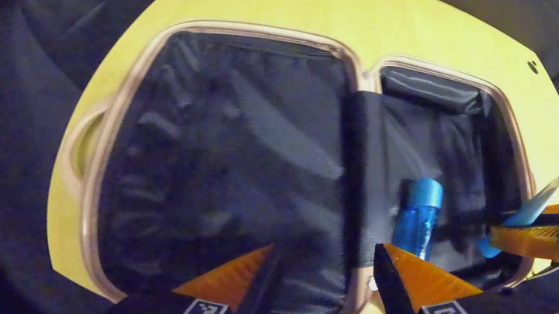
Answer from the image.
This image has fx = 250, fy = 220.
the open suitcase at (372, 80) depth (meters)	0.221
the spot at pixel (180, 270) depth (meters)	0.179
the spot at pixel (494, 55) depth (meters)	0.389
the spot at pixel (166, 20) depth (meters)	0.322
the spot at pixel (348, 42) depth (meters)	0.332
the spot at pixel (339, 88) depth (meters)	0.235
